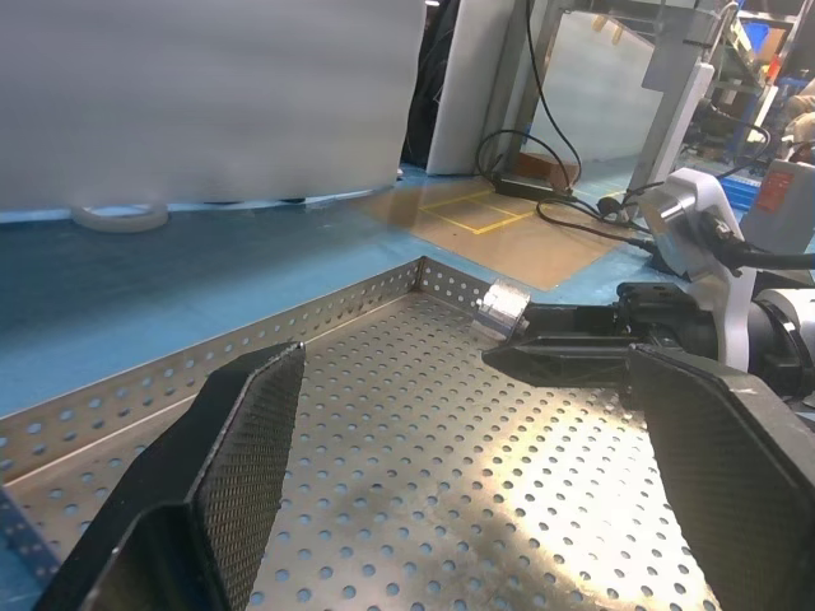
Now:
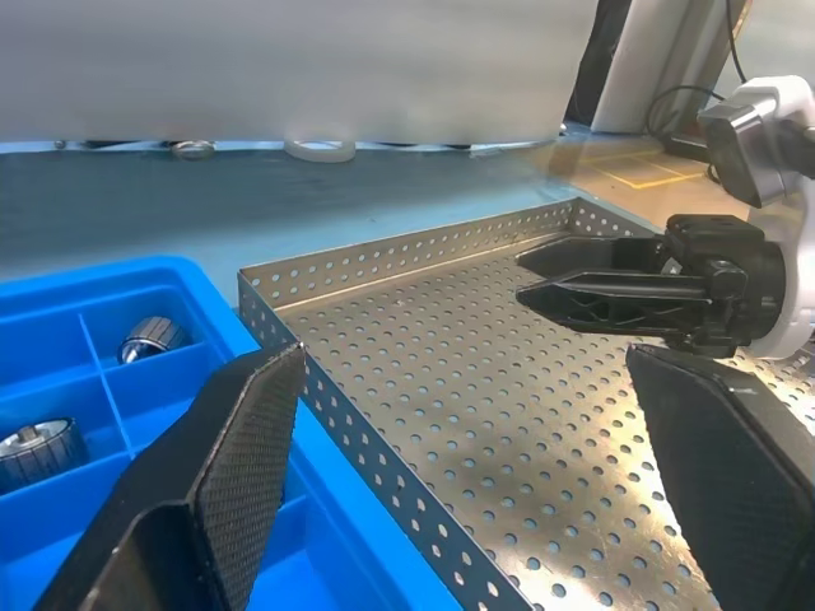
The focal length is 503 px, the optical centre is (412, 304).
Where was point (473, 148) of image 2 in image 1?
[307, 201]
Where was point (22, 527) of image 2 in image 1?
out of view
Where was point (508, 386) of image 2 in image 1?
[370, 523]
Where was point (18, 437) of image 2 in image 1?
out of view
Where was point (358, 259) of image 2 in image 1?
[164, 374]
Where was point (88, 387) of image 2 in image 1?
out of view
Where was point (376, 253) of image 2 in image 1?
[188, 362]
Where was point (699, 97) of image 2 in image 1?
[519, 139]
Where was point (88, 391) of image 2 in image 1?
out of view
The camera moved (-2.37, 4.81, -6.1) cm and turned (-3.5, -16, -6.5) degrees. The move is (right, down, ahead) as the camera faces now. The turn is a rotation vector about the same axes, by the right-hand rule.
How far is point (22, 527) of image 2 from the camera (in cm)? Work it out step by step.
Same point in image 1: out of view, so can't triangulate
Estimated depth ≈ 18.6 cm
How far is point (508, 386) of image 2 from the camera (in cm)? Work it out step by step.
Same point in image 1: (370, 523)
Lens distortion: small
With the camera's turn undone = (370, 523) rotated by (3.5, 16, 6.5) degrees = (488, 491)
Parallax in y = 491 - 386 = 105 px
Pixels from centre = 491 - 304 = 187 px
Depth = (focal length · move down - pixels from centre · move ahead) / parallax = (503 · 4.81 - 187 · (-6.1)) / 105 = (2419.43 - (-1140.7)) / 105 = 3560.13 / 105 = 33.9 cm
